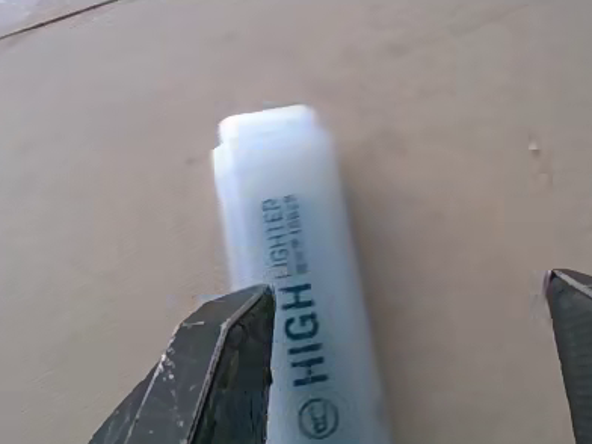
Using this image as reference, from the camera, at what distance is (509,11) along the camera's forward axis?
0.144 m

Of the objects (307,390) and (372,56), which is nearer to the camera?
(307,390)

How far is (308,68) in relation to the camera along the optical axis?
13.9 cm

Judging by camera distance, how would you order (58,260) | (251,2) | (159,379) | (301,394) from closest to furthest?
(159,379) < (301,394) < (58,260) < (251,2)

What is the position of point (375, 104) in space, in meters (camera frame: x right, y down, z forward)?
(0.018, -0.026, 0.135)

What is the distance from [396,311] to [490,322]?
18 millimetres

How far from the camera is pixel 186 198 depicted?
0.418ft

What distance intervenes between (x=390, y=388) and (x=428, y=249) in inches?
1.16

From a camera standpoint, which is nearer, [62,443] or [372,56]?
[62,443]

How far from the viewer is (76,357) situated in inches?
4.57

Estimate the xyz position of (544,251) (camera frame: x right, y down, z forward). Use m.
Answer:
(0.051, 0.006, 0.118)

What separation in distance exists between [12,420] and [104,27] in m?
0.088

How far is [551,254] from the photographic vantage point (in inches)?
4.65

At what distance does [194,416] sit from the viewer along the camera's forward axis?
64 millimetres

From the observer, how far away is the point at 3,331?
4.70 inches

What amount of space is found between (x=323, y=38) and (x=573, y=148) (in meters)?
0.062

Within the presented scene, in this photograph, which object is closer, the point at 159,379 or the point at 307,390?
the point at 159,379

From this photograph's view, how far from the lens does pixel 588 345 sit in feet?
0.270

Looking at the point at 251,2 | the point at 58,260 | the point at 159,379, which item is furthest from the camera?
the point at 251,2

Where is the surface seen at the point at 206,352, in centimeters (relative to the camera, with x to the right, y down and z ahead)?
(-1.1, 1.6, 7.4)

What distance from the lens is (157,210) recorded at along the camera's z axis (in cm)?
12.7

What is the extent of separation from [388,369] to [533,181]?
0.170 feet

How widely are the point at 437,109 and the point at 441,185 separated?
19mm
